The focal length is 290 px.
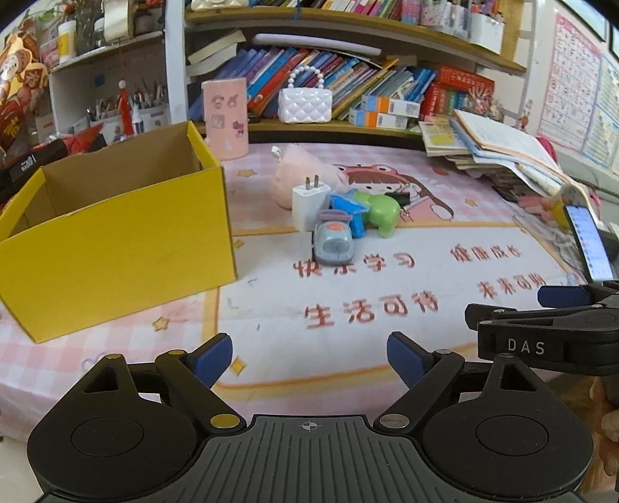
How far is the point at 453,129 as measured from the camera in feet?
1.843

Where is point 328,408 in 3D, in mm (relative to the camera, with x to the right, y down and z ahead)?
(12, 100, 187)

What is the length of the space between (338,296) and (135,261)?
0.600 ft

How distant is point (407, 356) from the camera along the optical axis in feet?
0.370

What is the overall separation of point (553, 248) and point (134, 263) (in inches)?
23.05

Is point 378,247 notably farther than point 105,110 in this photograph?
No

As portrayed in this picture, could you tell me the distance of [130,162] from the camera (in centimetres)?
31.9

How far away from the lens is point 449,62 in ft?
2.270

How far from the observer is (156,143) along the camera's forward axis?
0.325 m

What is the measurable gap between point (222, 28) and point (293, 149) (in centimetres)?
48.8

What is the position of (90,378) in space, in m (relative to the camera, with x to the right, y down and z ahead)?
(-0.071, 0.036, 0.068)

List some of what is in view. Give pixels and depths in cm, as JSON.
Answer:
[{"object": "pink plush", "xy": [290, 178], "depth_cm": 33.5}, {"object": "white quilted purse", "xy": [305, 102], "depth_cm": 58.4}, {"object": "white plug charger", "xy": [309, 205], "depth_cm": 32.5}, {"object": "pink holder", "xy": [226, 118], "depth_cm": 46.8}, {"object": "blue block", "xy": [350, 209], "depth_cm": 32.0}, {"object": "green toy", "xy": [381, 211], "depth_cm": 33.1}]

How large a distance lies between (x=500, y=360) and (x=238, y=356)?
18.5 cm

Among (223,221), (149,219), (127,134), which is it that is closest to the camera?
(149,219)

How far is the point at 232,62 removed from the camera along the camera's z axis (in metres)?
0.548

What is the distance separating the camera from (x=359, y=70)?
59.9 cm

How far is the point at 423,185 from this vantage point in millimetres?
488

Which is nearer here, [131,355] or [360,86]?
[131,355]
